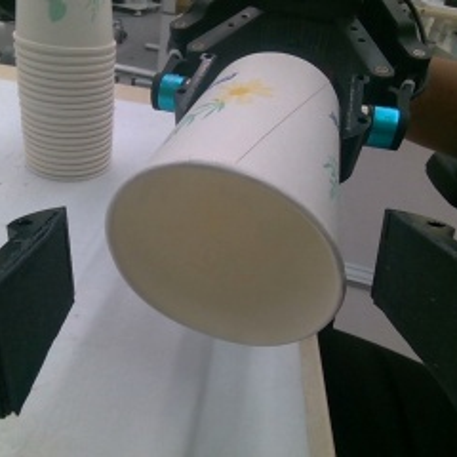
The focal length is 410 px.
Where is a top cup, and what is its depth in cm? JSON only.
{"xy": [56, 23], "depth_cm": 26.9}
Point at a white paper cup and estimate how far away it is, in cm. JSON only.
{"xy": [221, 221], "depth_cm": 10.7}
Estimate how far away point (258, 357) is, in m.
0.215
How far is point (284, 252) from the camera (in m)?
0.106
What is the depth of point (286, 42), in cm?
19.5
